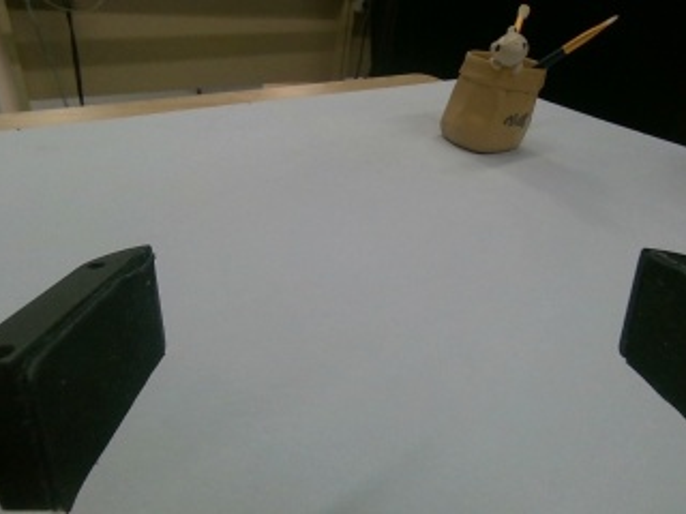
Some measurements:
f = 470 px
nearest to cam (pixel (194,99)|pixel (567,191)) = pixel (567,191)
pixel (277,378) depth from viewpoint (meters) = 0.186
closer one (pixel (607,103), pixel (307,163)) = pixel (307,163)
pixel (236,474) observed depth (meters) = 0.152
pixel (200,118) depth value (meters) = 0.417
